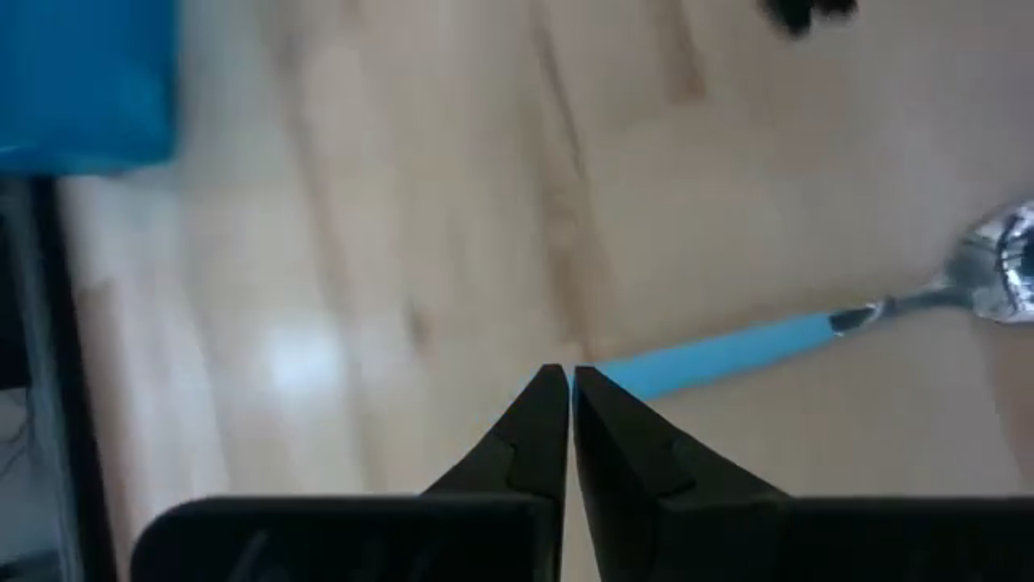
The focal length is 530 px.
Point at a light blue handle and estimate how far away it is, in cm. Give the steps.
Pixel: (666, 371)
Edges: (713, 338), (721, 376)
Apparent size = √((721 - 713)² + (376 - 338)²) = 39 px
Real size ≈ 1.1 cm
Distance = focal length × real size / apparent size = 530 × 1.1 / 39 = 14.9 cm
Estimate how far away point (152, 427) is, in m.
0.31
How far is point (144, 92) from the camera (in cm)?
27.0
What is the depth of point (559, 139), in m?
0.18
